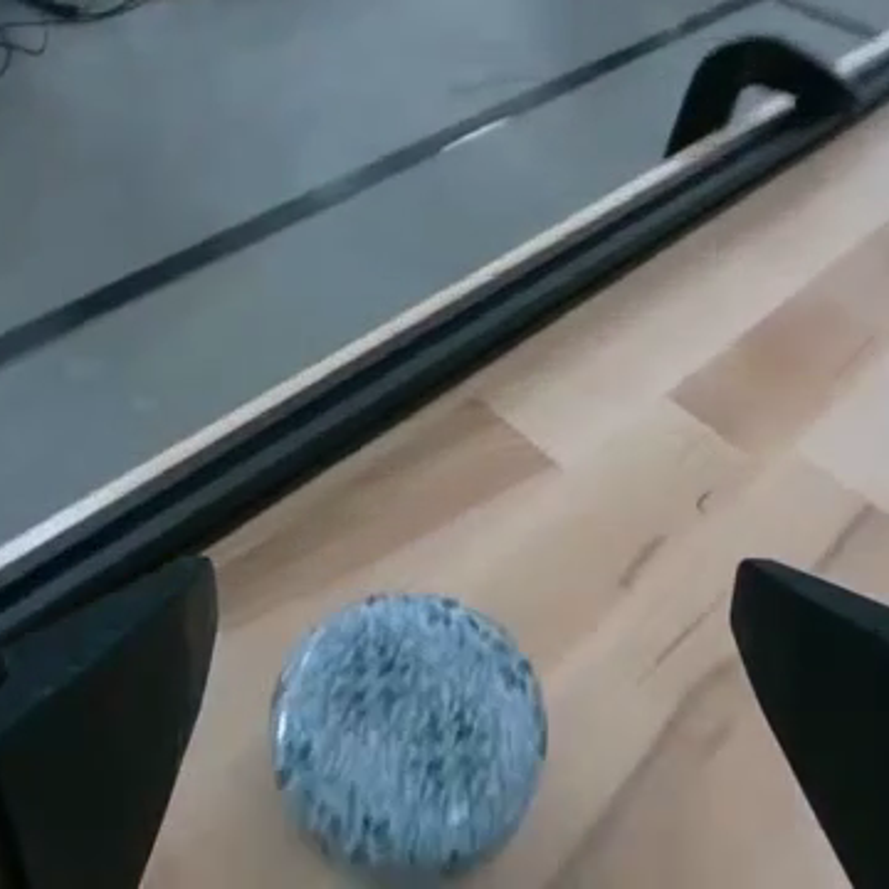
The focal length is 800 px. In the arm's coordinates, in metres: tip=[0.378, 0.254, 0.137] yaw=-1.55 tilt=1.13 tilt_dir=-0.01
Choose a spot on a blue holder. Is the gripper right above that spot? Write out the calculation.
Blue holder: pixel (408, 732)
Spot straight below the gripper: (434, 799)
Error right in the picture: about -0.005 m
Error up in the picture: about 0.013 m
Picture right, in the arm's axes = (cos(yaw), sin(yaw)) = (cos(-1.55), sin(-1.55)) = (0.021, -1.000)
Picture up, in the arm's axes = (-sin(yaw), cos(yaw)) = (1.000, 0.021)
Move = error right * picture right + error up * picture up = -0.005 * (0.021, -1.000) + 0.013 * (1.000, 0.021) = (0.013, 0.005) m
Goal = tip + move = (0.378, 0.254) + (0.013, 0.005) = (0.391, 0.259) m
Distance to move = sqrt(0.013^2 + 0.005^2) = 0.014 m
Lined up (within 0.02 m)? 0.014 < 0.02, so yes
